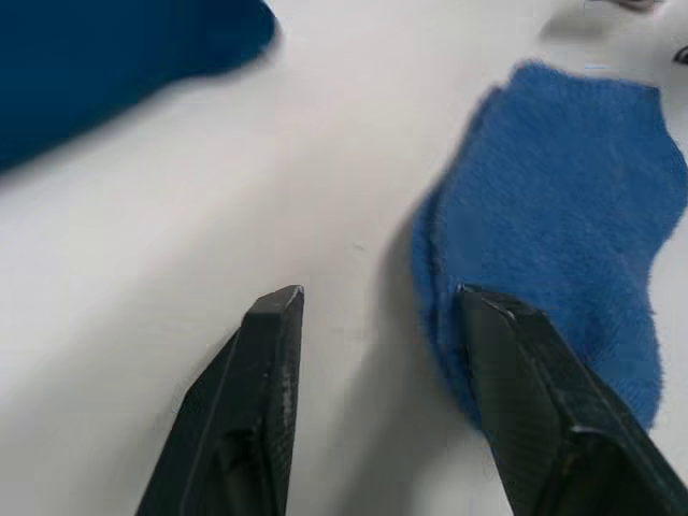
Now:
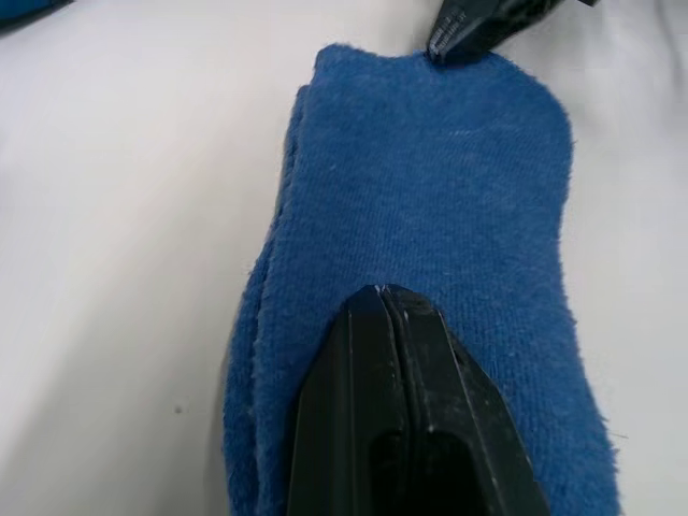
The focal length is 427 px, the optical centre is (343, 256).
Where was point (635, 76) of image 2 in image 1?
out of view
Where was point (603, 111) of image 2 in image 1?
out of view
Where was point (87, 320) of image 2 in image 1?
[314, 167]
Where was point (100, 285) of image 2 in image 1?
[326, 150]
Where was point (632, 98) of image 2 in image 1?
out of view
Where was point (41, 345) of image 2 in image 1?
[285, 169]
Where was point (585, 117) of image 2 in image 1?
out of view
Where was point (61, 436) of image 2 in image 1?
[289, 223]
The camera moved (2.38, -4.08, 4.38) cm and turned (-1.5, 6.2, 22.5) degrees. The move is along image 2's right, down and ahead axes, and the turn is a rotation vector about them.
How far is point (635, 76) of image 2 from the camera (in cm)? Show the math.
Match in image 1: out of view, so can't triangulate
Estimated depth ≈ 19.4 cm
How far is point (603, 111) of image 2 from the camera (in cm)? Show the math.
Match in image 1: out of view, so can't triangulate
Estimated depth ≈ 17.1 cm
